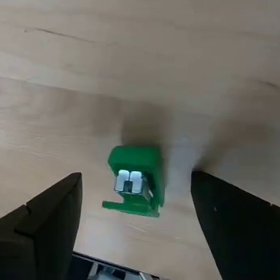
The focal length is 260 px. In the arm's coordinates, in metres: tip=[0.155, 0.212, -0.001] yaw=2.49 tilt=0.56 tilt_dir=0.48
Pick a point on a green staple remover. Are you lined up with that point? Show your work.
Green staple remover: pixel (134, 180)
Spot straight below the gripper: (137, 181)
Gap right in the picture ≈ -0.001 m
Gap up in the picture ≈ 0.009 m
Picture right, in the arm's axes = (cos(yaw), sin(yaw)) = (cos(2.49), sin(2.49)) = (-0.795, 0.606)
Picture up, in the arm's axes = (-sin(yaw), cos(yaw)) = (-0.606, -0.795)
Move = gap right × picture right + gap up × picture up = -0.001 × (-0.795, 0.606) + 0.009 × (-0.606, -0.795) = (-0.005, -0.008) m
Goal = tip + move = (0.155, 0.212) + (-0.005, -0.008) = (0.150, 0.204) m
Length of the move = √((-0.005)² + (-0.008)²) = 0.009 m
Lined up (within 0.02 m)? 0.009 < 0.02, so yes
